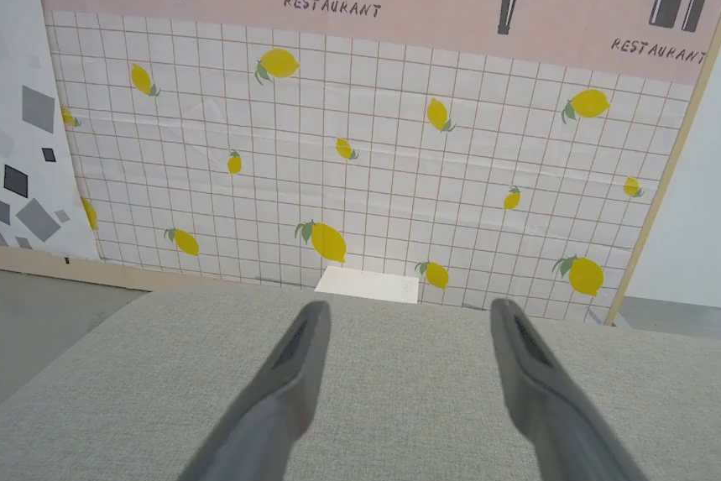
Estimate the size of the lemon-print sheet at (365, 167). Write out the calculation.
Real span ≈ 126.9 cm
Opposite edges: (68, 133), (652, 201)
Apparent span = √((652 − 68)² + (201 − 133)²) = 588 px
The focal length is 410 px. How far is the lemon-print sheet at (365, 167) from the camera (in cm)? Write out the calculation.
Distance from the camera = focal length × real span / apparent span = 410 × 126.9 / 588 = 88.5 cm
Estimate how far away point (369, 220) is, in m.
0.913
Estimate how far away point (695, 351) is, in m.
0.414
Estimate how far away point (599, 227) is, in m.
0.878
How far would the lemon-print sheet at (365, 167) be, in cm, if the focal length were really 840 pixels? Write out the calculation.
Distance from the camera = focal length × real span / apparent span = 840 × 126.9 / 588 = 181.3 cm
